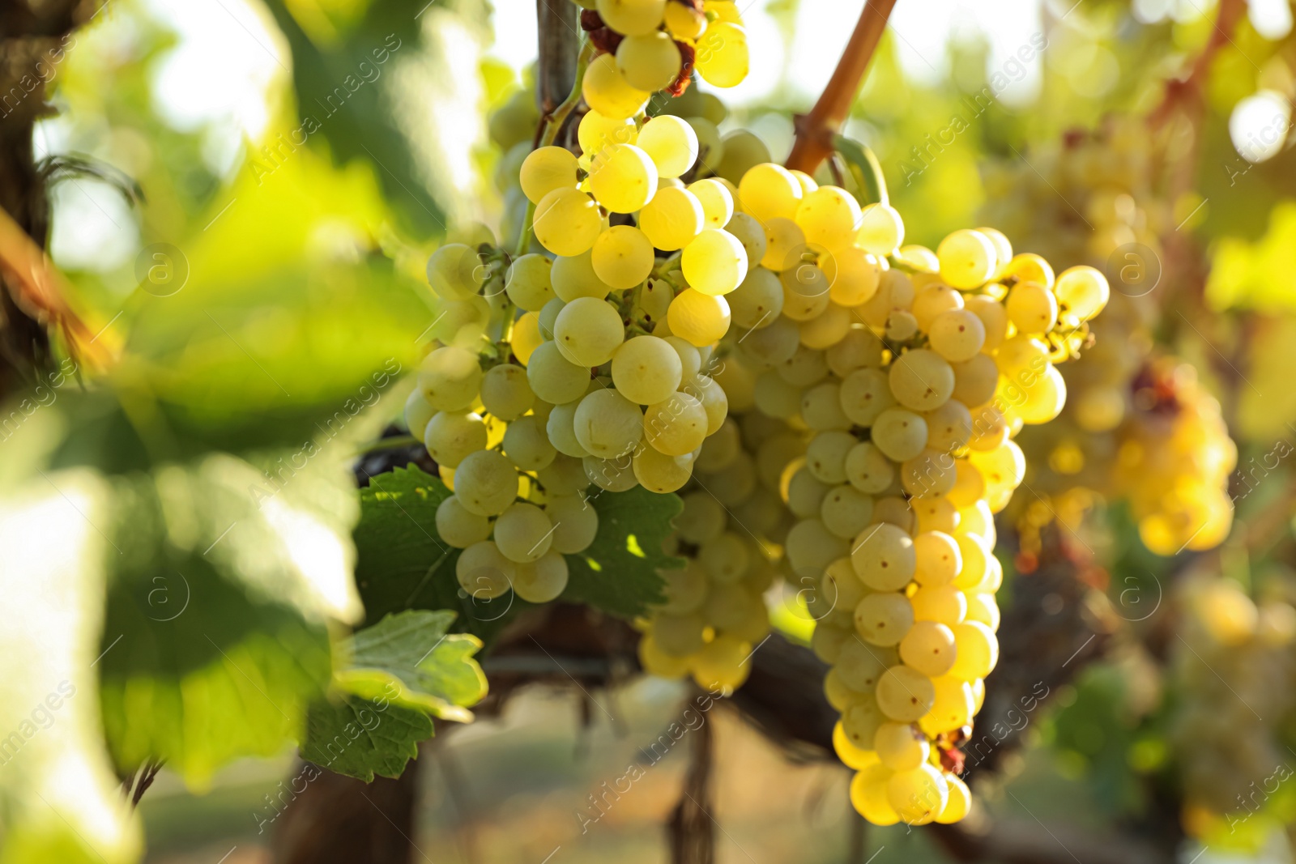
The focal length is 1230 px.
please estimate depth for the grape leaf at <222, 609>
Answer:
From the viewpoint of this photo, the grape leaf at <222, 609> is 24.4 cm away.
